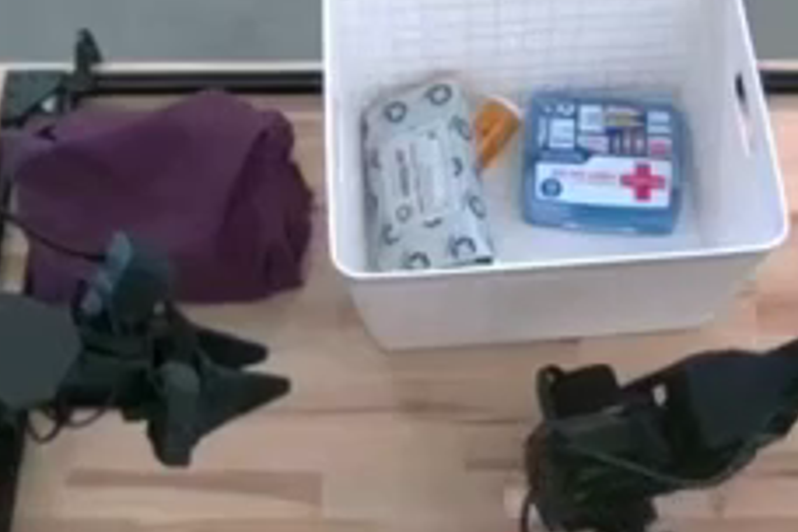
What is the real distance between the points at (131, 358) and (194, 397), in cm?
7.3
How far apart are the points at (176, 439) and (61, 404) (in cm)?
8.9
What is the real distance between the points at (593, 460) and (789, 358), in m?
0.150
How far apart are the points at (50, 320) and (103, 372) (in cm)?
8.8
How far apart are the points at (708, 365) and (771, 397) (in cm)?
4.7
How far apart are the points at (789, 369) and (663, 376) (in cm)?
9.2
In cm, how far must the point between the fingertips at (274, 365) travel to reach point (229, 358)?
3.6
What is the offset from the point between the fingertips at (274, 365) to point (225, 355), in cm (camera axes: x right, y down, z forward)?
-3.6, -0.6, 1.1
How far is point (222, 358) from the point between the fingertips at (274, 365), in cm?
4.0
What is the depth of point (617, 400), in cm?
92.6
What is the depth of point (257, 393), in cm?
72.7
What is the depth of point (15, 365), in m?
0.595
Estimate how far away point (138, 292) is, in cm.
68.5
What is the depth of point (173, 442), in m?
0.648
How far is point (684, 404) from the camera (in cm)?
75.7
